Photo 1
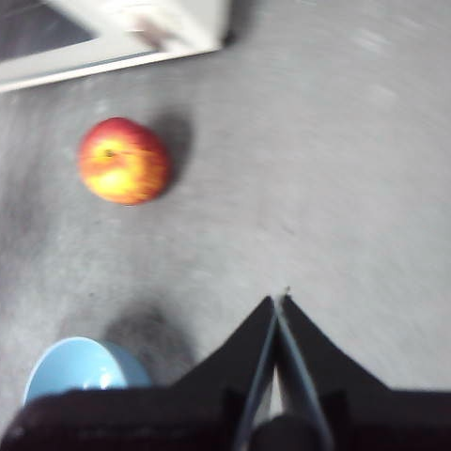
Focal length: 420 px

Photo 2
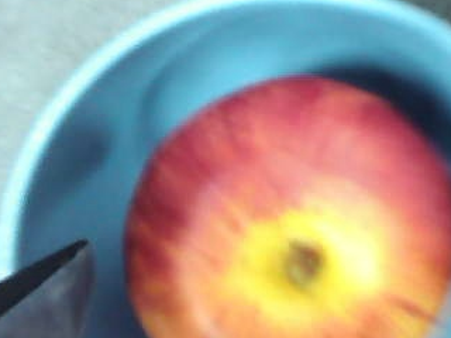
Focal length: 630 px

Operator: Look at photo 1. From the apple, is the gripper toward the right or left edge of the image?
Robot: right
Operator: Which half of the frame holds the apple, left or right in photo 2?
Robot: right
